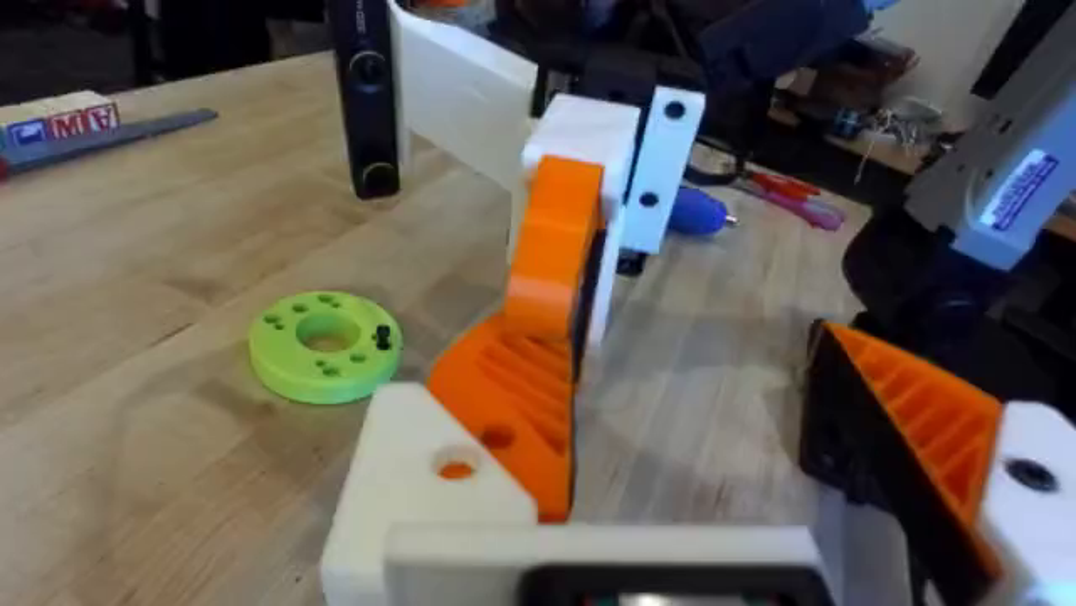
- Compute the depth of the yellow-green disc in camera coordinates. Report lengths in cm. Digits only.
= 39.9
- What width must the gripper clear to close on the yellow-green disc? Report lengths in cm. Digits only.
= 8.7
